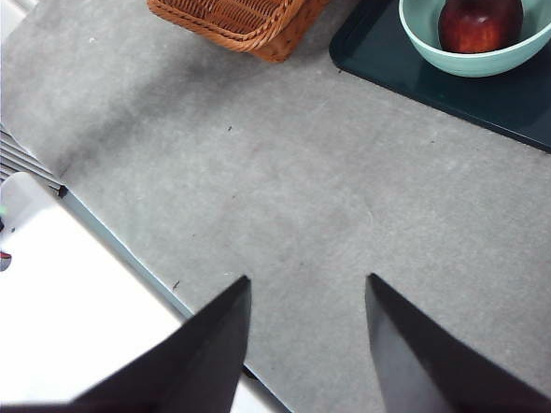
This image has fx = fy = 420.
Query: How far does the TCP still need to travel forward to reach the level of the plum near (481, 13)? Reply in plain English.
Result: Along the tool axis, the plum near (481, 13) sits beyond the tool tip by 21.9 centimetres.
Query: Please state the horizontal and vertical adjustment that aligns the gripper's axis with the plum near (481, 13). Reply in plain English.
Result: To center the plum near (481, 13) on the tool axis, the gripper moves 12.3 centimetres right and 7.9 centimetres up.
